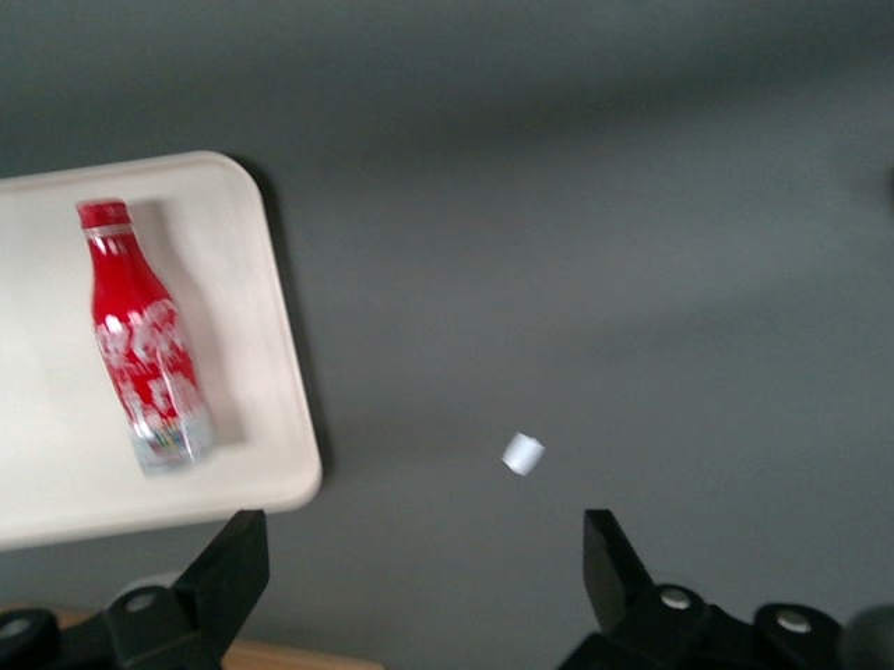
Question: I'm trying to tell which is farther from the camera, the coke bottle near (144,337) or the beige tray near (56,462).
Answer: The beige tray.

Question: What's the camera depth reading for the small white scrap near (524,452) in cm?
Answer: Looks like 42.9 cm.

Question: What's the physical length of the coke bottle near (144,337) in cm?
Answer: It's about 18.7 cm long.

